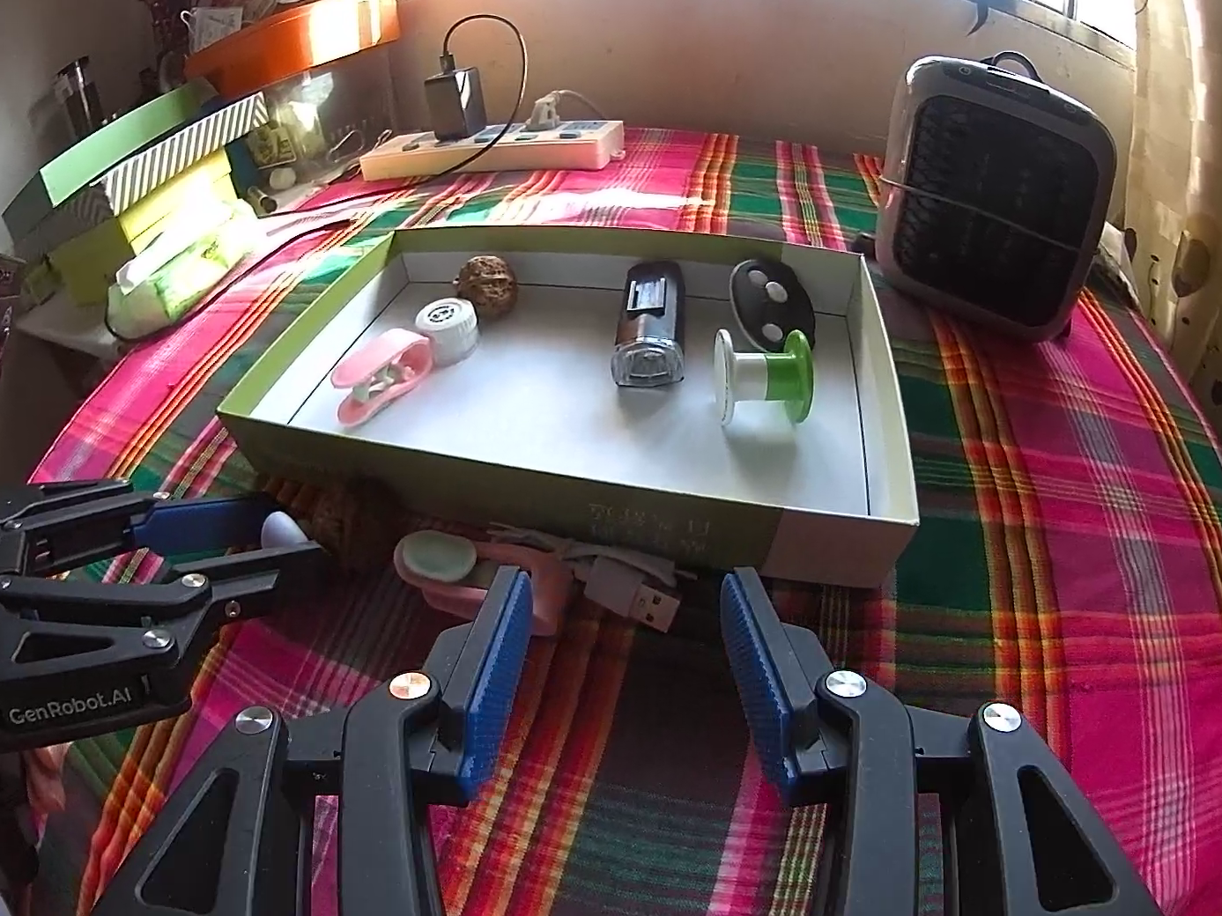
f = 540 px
Operator: Width across the white cap at (447, 321), please. A rough figure will do.
Robot: about 2 cm
Operator: Which one's nearer, the small heater at (1000, 169) or the power strip at (588, 145)?
Robot: the small heater
Operator: Where along the depth axis is the white cap at (447, 321), counting from the camera? A rough figure will do.
Robot: about 22 cm
Operator: What's the camera depth reading for the pink clip at (378, 373)? A rough figure will do.
Robot: about 20 cm
